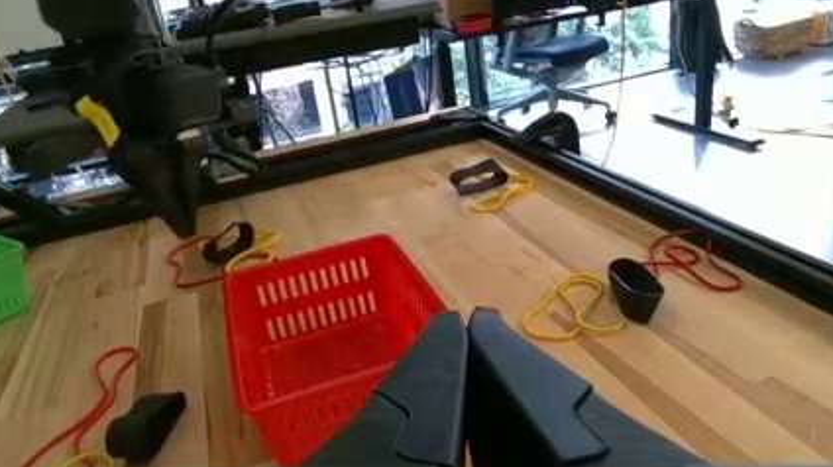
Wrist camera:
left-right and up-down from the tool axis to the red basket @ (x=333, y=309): Left 6.4 cm, down 14.6 cm
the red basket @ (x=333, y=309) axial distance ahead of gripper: 29.3 cm
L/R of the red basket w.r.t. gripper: Left
